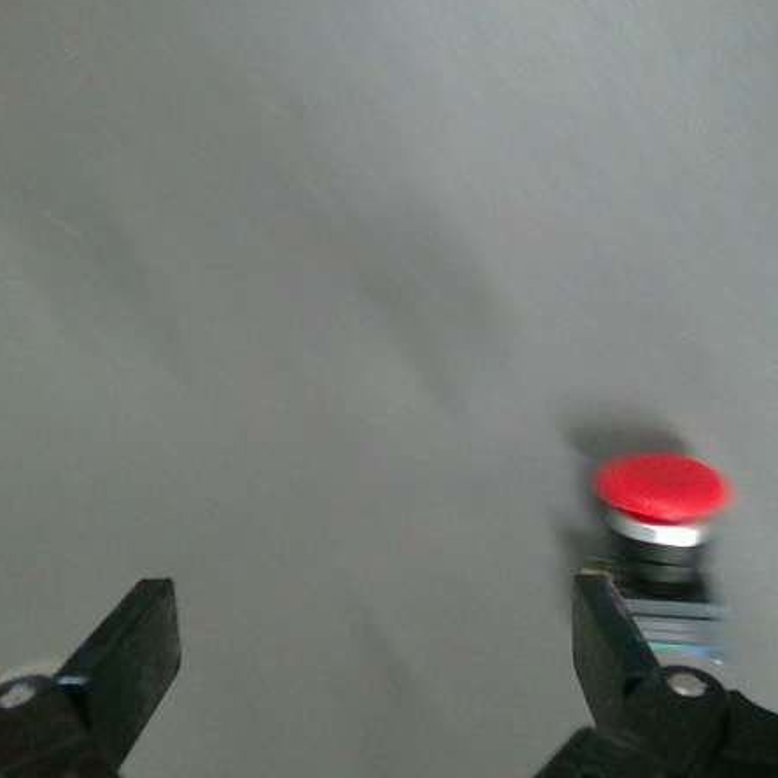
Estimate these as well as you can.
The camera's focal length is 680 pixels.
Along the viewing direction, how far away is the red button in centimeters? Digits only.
21.7

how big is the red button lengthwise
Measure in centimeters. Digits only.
4.2

